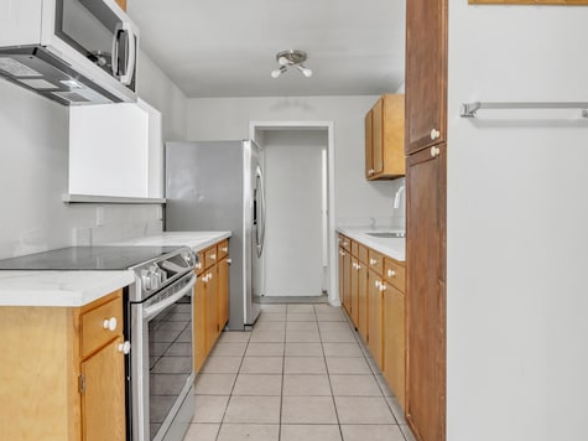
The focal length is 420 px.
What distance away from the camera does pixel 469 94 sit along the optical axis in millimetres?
1488

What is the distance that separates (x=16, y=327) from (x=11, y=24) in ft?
3.04

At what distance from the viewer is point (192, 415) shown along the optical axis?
2.12 metres

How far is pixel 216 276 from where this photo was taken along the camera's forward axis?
3140 millimetres

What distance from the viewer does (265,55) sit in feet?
11.1

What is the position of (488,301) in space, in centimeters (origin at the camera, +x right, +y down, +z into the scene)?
(69, 29, 149)

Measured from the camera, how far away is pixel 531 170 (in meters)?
1.49

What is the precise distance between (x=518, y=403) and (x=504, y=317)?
31 cm

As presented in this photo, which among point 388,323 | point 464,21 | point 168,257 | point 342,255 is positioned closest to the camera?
point 464,21

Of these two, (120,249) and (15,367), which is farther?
(120,249)

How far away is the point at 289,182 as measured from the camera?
5.25 metres

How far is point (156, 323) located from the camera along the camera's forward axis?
1553 millimetres

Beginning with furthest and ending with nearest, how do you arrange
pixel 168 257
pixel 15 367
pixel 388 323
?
pixel 388 323
pixel 168 257
pixel 15 367

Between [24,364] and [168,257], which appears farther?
[168,257]

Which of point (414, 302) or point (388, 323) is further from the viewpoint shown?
point (388, 323)

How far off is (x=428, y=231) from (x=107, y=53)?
145 centimetres

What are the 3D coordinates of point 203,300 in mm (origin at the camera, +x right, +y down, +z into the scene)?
(-588, 519, 2715)

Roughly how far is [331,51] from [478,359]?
103 inches

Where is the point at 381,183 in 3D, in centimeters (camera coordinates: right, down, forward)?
(95, -39, 457)

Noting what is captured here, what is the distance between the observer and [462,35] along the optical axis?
148 cm

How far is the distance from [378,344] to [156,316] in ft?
5.04

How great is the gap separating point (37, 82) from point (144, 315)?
1037mm

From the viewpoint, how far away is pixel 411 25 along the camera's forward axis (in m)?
1.86
